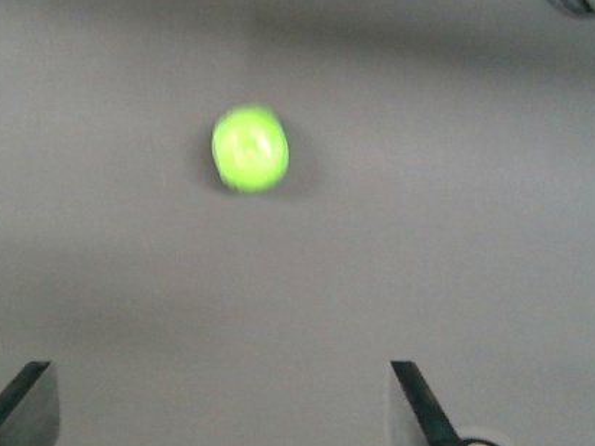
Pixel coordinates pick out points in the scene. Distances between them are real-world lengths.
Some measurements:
Give an estimate of the distance between the spot at pixel [390, 116] and the spot at pixel [45, 305]. Round it. -> 38 centimeters
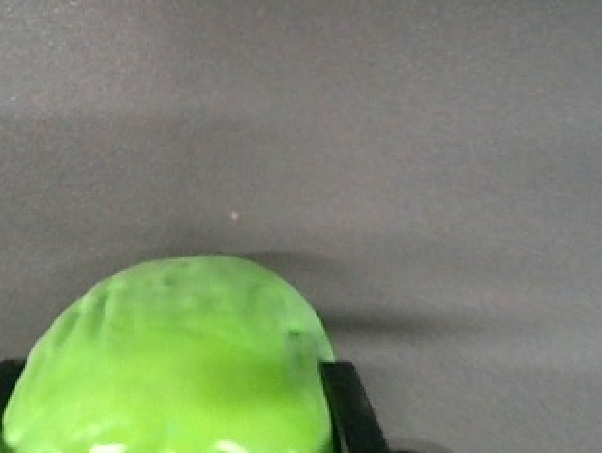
Give an estimate of the distance between the spot at pixel [80, 192] and the spot at pixel [353, 171]. Round it. -> 6 centimeters
